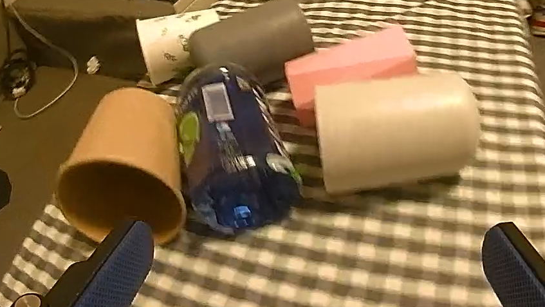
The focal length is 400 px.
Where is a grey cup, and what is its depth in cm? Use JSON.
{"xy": [251, 37], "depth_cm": 32.2}
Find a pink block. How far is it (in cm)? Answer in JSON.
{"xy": [352, 63], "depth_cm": 28.3}
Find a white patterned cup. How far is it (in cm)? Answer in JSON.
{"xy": [171, 51], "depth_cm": 35.1}
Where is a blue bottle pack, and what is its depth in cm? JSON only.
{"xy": [232, 154], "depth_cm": 21.7}
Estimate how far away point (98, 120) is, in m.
0.234
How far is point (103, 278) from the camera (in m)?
0.076
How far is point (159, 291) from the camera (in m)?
0.219
